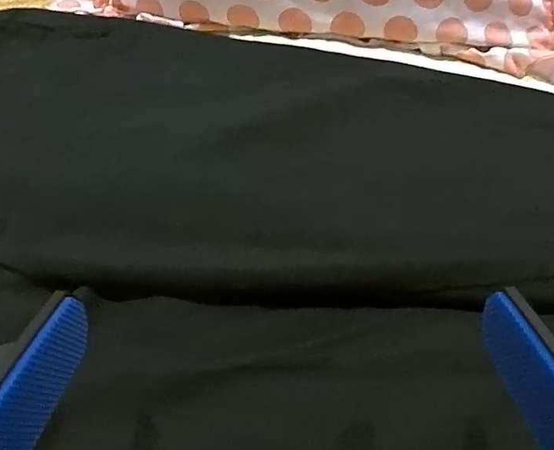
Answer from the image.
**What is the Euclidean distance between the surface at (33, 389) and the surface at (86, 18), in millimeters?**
Just about 346 mm.

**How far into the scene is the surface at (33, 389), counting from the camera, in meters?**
The surface at (33, 389) sits about 0.084 m away.

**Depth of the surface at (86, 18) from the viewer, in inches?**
13.6 in or so.

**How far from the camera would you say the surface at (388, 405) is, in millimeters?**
That's 154 mm.

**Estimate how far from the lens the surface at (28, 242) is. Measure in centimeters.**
That's 18.6 cm.

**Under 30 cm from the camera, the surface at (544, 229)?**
Yes.

